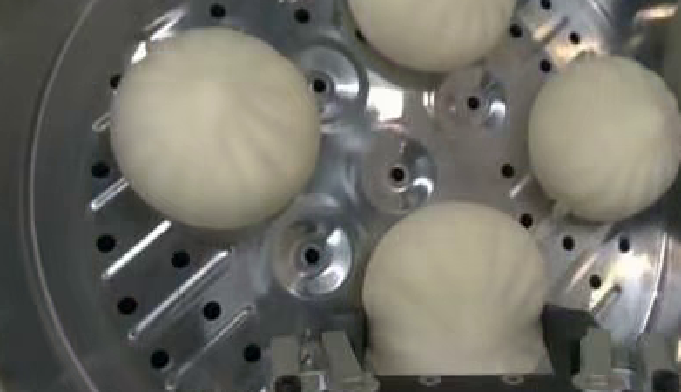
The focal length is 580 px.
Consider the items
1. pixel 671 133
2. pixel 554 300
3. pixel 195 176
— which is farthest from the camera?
pixel 554 300

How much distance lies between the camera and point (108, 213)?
23.5 cm

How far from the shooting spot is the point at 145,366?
22.9 cm

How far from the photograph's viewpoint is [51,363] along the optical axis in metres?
0.205

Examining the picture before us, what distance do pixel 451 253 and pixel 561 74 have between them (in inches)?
3.95

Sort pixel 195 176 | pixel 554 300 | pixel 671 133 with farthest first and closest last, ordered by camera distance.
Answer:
1. pixel 554 300
2. pixel 671 133
3. pixel 195 176

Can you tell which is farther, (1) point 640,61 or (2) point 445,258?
(1) point 640,61

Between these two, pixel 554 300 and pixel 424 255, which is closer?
pixel 424 255

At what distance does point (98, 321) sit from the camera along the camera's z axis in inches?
8.91

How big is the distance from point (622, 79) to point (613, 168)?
0.039m

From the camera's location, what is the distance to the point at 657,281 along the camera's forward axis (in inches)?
10.22

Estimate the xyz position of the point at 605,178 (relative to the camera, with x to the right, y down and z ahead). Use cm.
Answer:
(11.5, -0.8, 23.6)

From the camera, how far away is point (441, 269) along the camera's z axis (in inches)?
8.99

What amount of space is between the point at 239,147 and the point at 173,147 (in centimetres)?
2.1

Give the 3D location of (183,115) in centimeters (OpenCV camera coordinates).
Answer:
(-5.1, -2.7, 20.3)

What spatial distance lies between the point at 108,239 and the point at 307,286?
3.04 inches

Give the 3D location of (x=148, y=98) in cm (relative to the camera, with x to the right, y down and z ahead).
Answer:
(-6.3, -3.3, 20.7)

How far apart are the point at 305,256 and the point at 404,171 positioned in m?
0.058

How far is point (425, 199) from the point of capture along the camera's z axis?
25.7 centimetres

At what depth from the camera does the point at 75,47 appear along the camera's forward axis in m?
0.235

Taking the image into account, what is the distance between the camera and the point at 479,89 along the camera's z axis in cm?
26.8

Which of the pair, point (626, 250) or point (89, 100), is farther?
point (626, 250)
